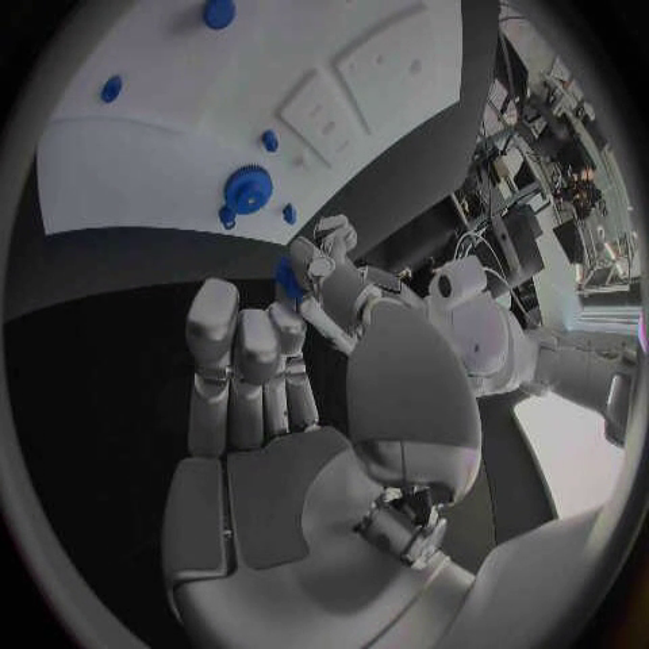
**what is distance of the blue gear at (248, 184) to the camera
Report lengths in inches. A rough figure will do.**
7 in

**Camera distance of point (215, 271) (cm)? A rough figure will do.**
33 cm

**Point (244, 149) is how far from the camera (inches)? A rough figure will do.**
6 in

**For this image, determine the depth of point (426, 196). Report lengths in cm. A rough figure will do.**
45 cm

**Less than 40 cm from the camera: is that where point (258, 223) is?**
yep

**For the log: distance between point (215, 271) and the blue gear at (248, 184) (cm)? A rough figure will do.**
20 cm

